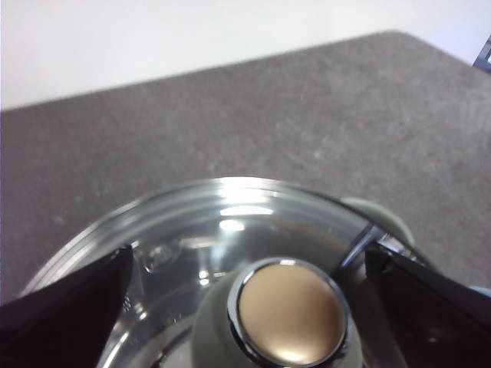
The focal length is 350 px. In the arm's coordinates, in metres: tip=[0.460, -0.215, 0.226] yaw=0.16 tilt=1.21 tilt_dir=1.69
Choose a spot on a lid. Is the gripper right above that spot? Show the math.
Lid: at (189, 233)
Where the gripper would land: (247, 273)
Error right in the image ~ -0.035 m
Error up in the image ~ 0.081 m
Image right, in the arm's axes = (cos(yaw), sin(yaw)) = (cos(0.16), sin(0.16)) = (0.987, 0.159)
Image up, in the arm's axes = (-sin(yaw), cos(yaw)) = (-0.159, 0.987)
Move = error right * image right + error up * image up = -0.035 * (0.987, 0.159) + 0.081 * (-0.159, 0.987) = (-0.047, 0.074) m
Target = tip + move = (0.460, -0.215) + (-0.047, 0.074) = (0.413, -0.141) m
Distance to move = sqrt((-0.047)**2 + 0.074**2) = 0.088 m
Lined up (within 0.02 m)? 0.088 >= 0.02, so no
